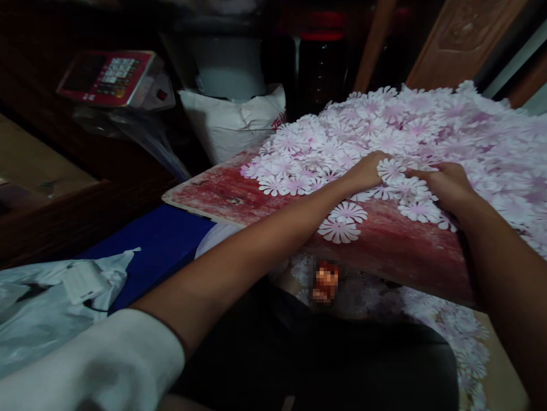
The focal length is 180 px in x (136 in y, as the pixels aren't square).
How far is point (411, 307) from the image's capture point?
50.0 centimetres

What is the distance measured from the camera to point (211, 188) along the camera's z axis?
33.5 centimetres

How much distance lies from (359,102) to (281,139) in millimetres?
218

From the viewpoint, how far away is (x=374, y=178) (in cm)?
26.3

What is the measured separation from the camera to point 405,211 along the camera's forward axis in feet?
0.835

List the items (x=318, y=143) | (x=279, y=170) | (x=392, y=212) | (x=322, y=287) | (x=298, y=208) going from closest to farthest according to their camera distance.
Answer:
(x=298, y=208), (x=392, y=212), (x=279, y=170), (x=318, y=143), (x=322, y=287)

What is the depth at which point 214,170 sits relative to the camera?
38.3 cm

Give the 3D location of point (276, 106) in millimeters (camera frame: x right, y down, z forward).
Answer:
(12, -400, 545)

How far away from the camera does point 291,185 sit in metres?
0.319

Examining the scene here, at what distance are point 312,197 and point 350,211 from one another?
81 mm

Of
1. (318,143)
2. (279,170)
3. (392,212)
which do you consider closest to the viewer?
(392,212)

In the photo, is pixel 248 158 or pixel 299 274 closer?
pixel 248 158

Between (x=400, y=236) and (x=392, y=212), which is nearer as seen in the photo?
(x=400, y=236)

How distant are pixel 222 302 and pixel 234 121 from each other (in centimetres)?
54.9

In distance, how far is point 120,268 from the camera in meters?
0.621

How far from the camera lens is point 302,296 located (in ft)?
1.897

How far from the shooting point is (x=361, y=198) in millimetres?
289

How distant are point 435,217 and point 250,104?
1.868 ft

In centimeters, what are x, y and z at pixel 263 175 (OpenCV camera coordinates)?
(-1.8, -7.6, 34.6)

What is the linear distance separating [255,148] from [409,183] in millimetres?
353

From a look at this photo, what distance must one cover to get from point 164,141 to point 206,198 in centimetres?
33.3

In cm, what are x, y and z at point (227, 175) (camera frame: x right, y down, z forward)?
(-8.8, -7.7, 36.5)

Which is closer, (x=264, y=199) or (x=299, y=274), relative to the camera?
(x=264, y=199)
